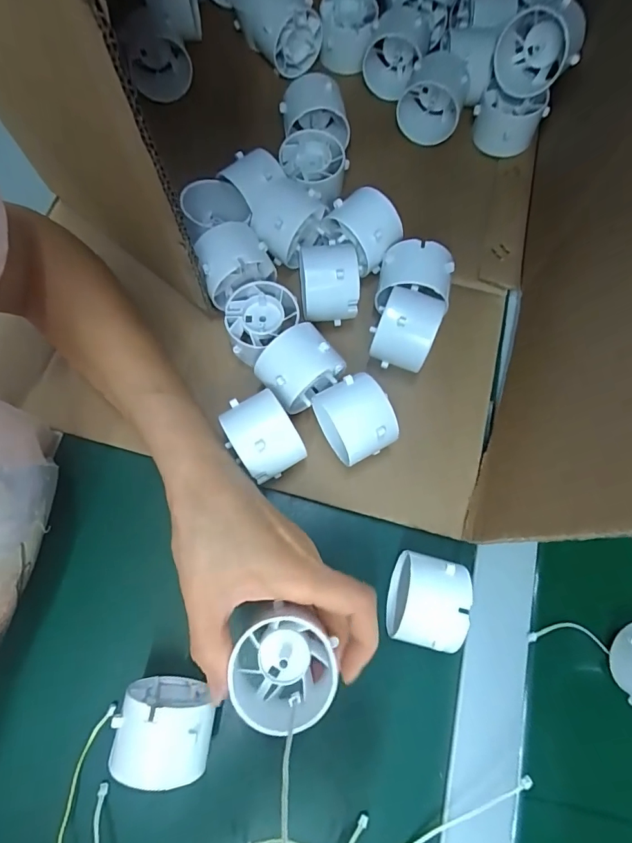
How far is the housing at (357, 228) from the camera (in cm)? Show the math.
Opposite edges: (375, 188), (328, 244)
Physical size ≈ 5.0 cm
Size in pixels = √((375 - 328)² + (244 - 188)²) = 73 px
Focal length ≈ 430 px
Depth = focal length · physical size / size in pixels = 430 · 5.0 / 73 = 29.5 cm
